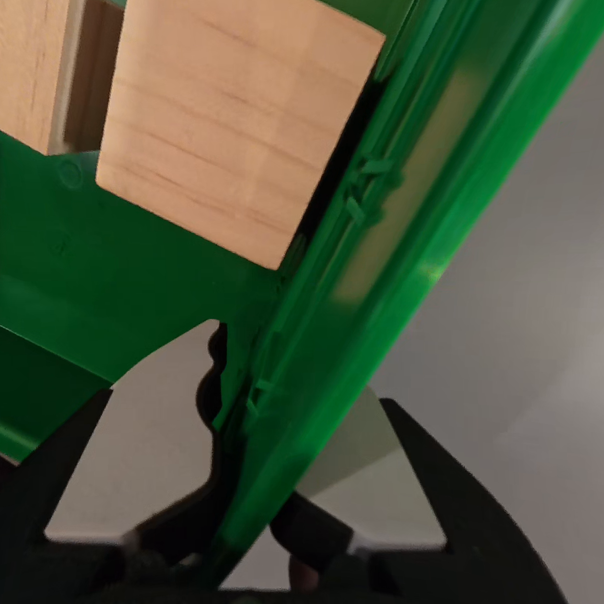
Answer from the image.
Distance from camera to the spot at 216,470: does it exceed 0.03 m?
Yes

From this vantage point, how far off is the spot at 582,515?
0.178 m

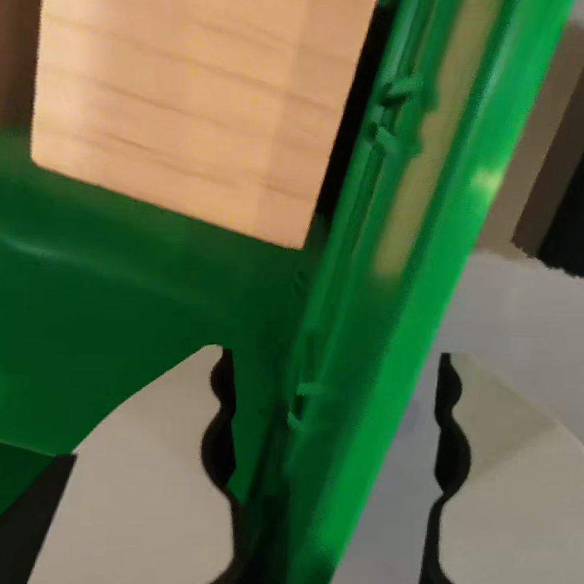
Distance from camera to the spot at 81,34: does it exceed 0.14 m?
No

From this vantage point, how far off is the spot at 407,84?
0.087 m

